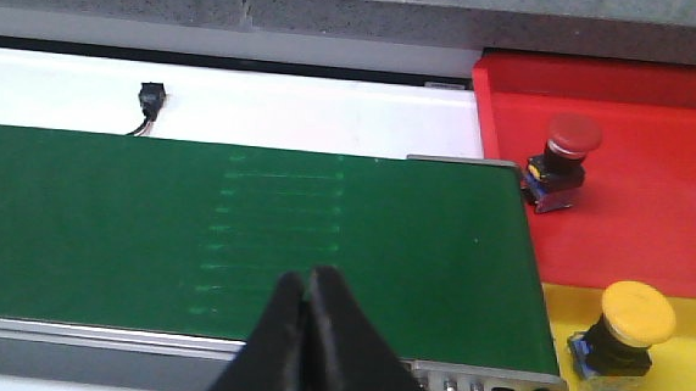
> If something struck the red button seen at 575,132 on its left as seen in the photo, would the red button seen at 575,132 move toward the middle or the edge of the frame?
the edge
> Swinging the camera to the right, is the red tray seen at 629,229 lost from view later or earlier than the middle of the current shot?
later
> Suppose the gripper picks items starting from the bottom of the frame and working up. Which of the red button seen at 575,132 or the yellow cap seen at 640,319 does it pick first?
the yellow cap
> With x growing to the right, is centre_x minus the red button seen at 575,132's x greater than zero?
no
